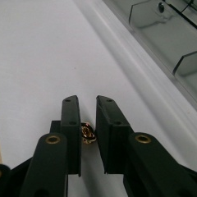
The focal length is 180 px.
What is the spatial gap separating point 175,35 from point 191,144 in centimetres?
9.5

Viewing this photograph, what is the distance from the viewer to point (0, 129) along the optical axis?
111 millimetres

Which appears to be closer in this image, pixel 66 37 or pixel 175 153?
pixel 175 153

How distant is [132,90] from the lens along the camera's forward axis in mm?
133

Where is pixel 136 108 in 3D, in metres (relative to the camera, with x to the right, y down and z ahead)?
(0.025, 0.006, 0.126)

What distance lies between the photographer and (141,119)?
0.122 meters

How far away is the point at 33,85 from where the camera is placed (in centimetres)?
13.1

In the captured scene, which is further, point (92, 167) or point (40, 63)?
point (40, 63)

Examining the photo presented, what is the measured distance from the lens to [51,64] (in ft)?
0.468

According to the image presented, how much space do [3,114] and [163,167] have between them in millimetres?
105

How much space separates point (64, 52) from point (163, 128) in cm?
9.6

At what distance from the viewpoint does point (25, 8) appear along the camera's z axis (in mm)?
181

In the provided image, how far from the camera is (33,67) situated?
14.0 cm

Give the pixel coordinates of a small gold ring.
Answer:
(88, 133)

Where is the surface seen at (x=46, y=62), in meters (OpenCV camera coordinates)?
(-0.043, -0.030, 0.144)

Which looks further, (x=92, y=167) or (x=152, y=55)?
(x=152, y=55)

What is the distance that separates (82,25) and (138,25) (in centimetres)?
5.1

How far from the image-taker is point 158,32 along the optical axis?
0.541 ft
